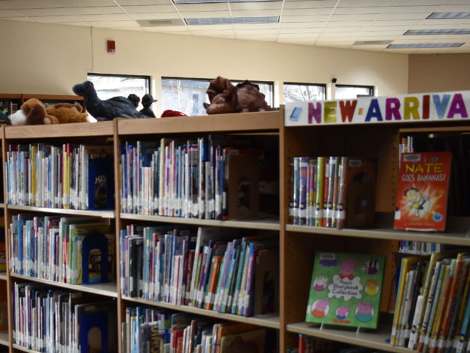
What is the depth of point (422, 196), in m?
2.459
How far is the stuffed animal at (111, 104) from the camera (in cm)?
385.0
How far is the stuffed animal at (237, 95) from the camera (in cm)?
303.7
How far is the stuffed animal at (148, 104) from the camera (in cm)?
424.2
